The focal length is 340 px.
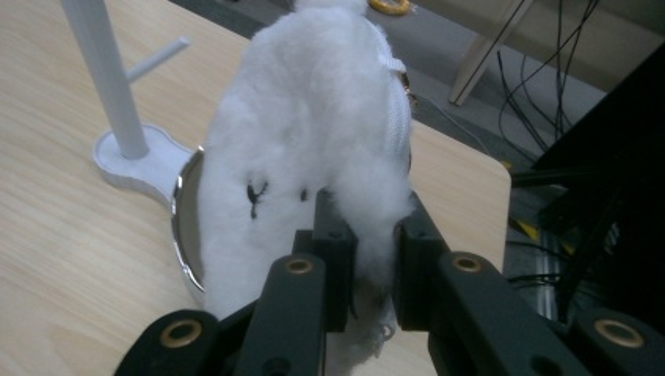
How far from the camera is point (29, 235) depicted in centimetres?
23.3

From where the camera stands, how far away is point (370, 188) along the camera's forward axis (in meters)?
0.087

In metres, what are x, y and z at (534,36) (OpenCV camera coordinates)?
(0.759, -0.568, 1.270)

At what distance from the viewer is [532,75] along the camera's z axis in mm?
1806

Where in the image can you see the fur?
(314, 133)

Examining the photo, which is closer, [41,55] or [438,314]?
[438,314]

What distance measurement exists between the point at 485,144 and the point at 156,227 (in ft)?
4.791

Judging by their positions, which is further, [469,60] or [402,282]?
[469,60]

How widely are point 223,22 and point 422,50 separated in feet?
3.323

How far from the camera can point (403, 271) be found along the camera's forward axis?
0.079 meters

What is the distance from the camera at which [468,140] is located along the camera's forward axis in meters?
1.455

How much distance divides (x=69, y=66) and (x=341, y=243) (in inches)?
15.09

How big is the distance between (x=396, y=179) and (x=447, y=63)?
1.922 meters

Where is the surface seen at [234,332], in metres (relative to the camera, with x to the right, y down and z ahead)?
(-0.018, 0.027, 0.062)

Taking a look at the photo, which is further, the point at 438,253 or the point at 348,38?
the point at 348,38

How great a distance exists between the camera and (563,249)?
1178mm

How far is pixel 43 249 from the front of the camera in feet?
0.753

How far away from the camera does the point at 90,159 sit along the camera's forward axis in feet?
0.911
